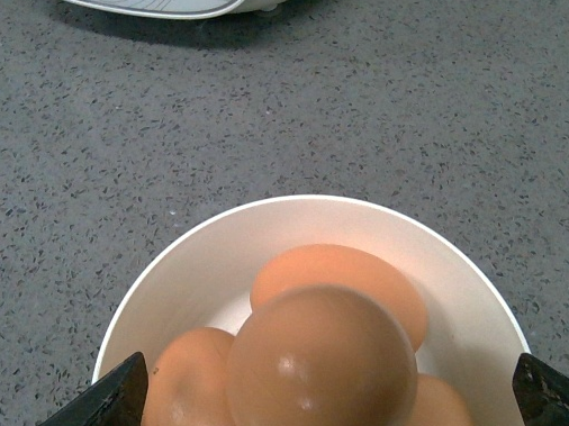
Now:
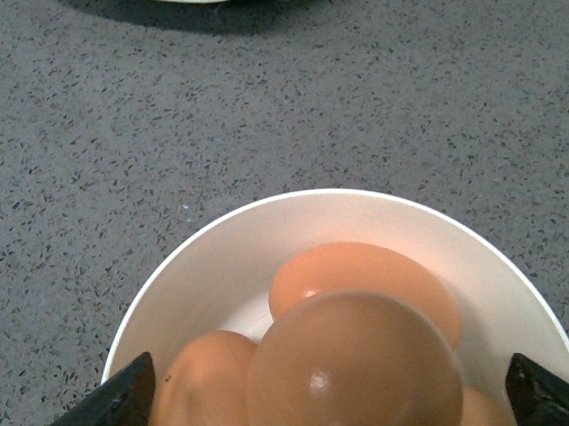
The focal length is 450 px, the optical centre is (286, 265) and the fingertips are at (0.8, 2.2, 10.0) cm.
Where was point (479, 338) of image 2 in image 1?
[445, 332]
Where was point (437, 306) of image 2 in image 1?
[404, 301]
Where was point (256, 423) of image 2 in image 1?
[235, 406]
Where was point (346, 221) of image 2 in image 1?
[322, 225]
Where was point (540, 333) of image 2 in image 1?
[497, 326]
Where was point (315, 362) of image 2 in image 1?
[286, 348]
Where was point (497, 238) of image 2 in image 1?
[466, 241]
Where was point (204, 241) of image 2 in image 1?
[189, 243]
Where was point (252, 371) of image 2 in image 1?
[230, 360]
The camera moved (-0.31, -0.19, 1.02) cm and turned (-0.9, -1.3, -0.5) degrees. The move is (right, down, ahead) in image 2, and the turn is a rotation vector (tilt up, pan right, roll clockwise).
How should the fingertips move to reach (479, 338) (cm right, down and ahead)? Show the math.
Match in image 1: (445, 332)
Lens distortion: small
With the camera's turn undone = (445, 332) rotated by (0.9, 1.3, 0.5) degrees = (456, 327)
Disparity in x = 456 - 479 = -23 px
Pixels from centre = 456 - 286 = 170 px
Depth = (focal length * move right - pixels from centre * move ahead) / disparity = (450 * (-0.31) - 170 * 1.02) / (-23) = (-139.5 - 173.4) / (-23) = -312.9 / (-23) = 13.6 cm
Right of the camera = (x - centre x) * depth / focal length = (479 - 286) * 13.6 / 450 = 5.8 cm
Down from the camera = (y - centre y) * depth / focal length = (338 - 265) * 13.6 / 450 = 2.2 cm
From the fingertips = (right, down, depth) - fingertips = (5.8, 2.2, 13.6) - (0.8, 2.2, 10.0) = (5.0, 0.0, 3.6) cm
Is that point where the fingertips would close? no
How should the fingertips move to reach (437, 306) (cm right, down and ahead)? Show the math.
Match in image 1: (404, 301)
Lens distortion: small, but the point shifts too little to triangulate reliably
Estimated depth ≈ 12.6 cm
Right of the camera = (x - centre x) * depth / focal length = (437 - 286) * 12.6 / 450 = 4.2 cm
Down from the camera = (y - centre y) * depth / focal length = (306 - 265) * 12.6 / 450 = 1.1 cm
From the fingertips = (right, down, depth) - fingertips = (4.2, 1.1, 12.6) - (0.8, 2.2, 10.0) = (3.4, -1.1, 2.6) cm
Is that point where the fingertips would close? no
